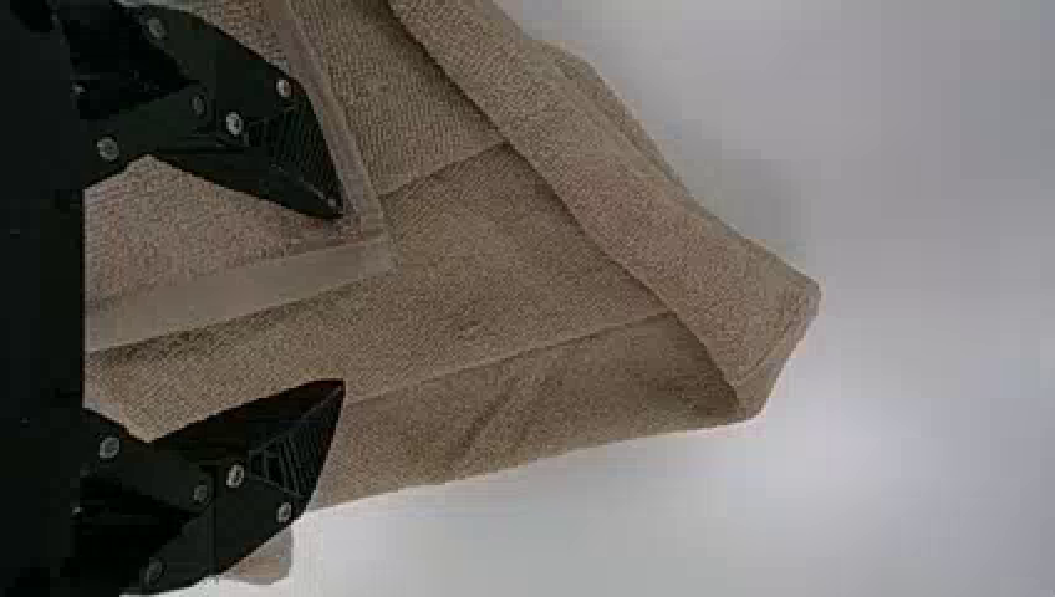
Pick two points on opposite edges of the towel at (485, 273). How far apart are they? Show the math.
Physical size ≈ 21.4 cm
Edge pixels: (365, 496), (593, 73)
Apparent size = √((593 − 365)² + (496 − 73)²) = 481 px
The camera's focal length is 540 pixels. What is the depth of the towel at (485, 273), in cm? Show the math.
Distance = focal length × physical size ÷ apparent size = 540 × 21.4 ÷ 481 = 24.0 cm
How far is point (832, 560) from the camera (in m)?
0.344
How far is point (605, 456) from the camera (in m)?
0.297
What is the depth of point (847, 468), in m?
0.331
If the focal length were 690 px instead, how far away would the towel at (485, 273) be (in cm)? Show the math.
Distance = focal length × physical size ÷ apparent size = 690 × 21.4 ÷ 481 = 30.7 cm
